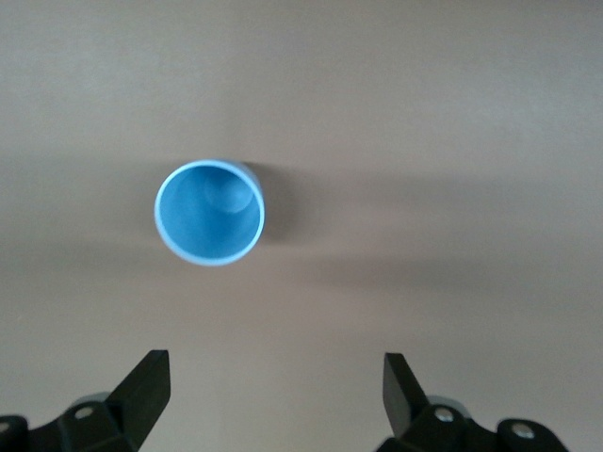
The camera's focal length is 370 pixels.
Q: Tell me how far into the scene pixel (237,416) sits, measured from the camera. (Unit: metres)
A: Approximately 0.439 m.
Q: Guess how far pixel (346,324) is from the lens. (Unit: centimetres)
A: About 40.8 cm from the camera.
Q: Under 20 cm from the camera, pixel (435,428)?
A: yes
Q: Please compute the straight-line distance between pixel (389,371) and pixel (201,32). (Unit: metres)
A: Looks like 0.322 m.
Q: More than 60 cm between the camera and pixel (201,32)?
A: no
